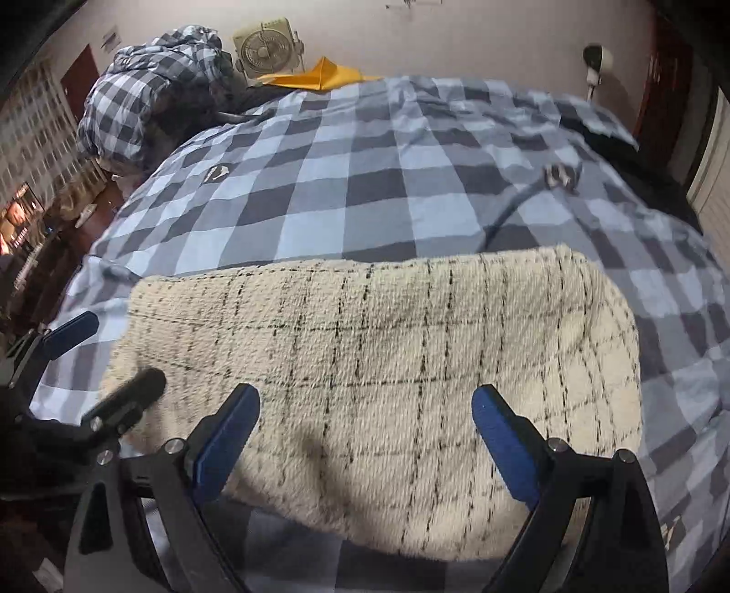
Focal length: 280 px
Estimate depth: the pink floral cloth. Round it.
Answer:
I don't see the pink floral cloth anywhere in the frame.
Say which is more distant from the camera: point (548, 339) or point (129, 259).
Answer:
Point (129, 259).
Order point (574, 458) and point (463, 362) by distance to the camera: which is closest?
Answer:
Point (574, 458).
